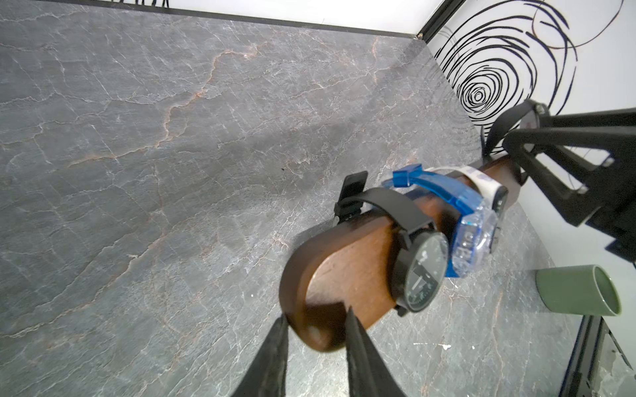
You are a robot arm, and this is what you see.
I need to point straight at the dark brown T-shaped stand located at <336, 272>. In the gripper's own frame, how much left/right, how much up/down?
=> right by 0.008 metres / up by 0.022 metres
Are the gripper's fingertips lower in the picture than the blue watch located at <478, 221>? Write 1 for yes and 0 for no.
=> 1
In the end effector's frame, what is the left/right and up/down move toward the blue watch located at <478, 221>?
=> right by 0.086 metres / up by 0.026 metres
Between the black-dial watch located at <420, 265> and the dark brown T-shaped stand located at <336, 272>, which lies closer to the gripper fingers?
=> dark brown T-shaped stand
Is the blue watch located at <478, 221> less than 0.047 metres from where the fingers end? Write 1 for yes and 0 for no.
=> 0
